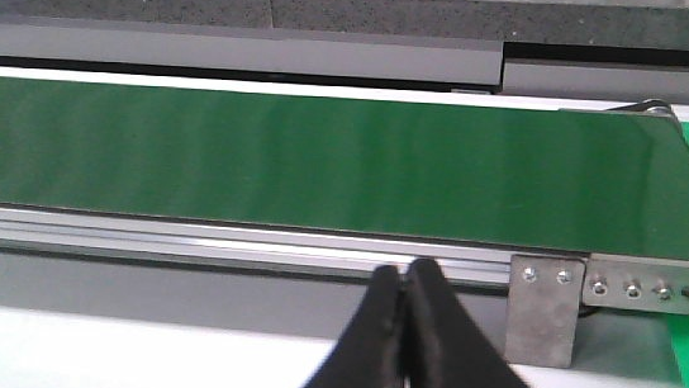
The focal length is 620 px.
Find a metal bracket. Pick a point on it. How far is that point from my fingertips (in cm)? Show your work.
Where the fingertips would meet: at (416, 310), depth ≈ 11.7 cm
Metal bracket: at (546, 283), depth ≈ 29.8 cm
Ahead = object depth − fingertip depth = 29.8 − 11.7 = 18.1 cm
Right of the fingertips ≈ 6.7 cm
Down from the fingertips ≈ 3.7 cm
Straight-line distance = √(ahead² + right² + down²) = √(18.1² + 6.7² + 3.7²) = 19.7 cm
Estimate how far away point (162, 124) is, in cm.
40.4
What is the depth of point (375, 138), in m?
0.39
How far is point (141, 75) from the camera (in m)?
0.66
